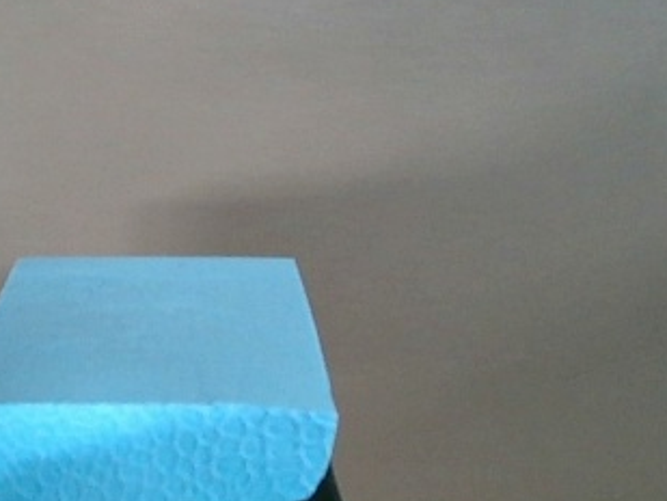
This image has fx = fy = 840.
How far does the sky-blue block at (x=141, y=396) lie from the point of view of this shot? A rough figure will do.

12 cm

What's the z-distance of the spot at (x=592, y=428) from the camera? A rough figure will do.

29 cm

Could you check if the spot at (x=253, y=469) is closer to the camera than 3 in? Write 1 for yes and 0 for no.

0

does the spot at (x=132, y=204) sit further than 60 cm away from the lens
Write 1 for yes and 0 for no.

0

